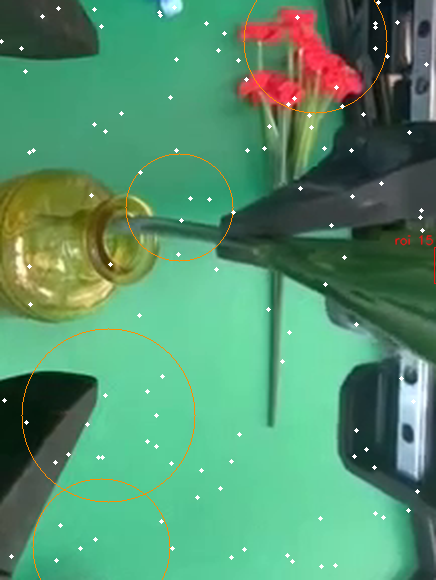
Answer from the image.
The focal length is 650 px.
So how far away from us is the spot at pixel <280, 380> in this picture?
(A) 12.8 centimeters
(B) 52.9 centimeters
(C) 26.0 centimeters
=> (B) 52.9 centimeters
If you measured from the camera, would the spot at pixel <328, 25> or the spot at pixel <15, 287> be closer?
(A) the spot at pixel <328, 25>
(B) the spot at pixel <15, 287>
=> (B) the spot at pixel <15, 287>
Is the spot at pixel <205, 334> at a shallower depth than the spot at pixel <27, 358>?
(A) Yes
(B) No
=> (B) No
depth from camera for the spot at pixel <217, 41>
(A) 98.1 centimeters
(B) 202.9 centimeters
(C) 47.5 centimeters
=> (C) 47.5 centimeters
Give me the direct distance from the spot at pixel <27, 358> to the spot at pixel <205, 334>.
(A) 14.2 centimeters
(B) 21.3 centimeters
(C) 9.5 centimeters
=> (A) 14.2 centimeters
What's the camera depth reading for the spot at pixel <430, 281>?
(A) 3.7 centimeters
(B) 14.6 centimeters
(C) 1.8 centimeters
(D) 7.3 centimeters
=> (B) 14.6 centimeters
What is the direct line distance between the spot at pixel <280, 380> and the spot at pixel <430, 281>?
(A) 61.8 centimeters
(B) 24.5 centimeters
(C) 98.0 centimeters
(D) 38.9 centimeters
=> (D) 38.9 centimeters
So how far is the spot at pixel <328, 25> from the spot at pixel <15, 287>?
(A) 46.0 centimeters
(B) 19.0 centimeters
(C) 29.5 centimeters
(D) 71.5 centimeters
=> (A) 46.0 centimeters
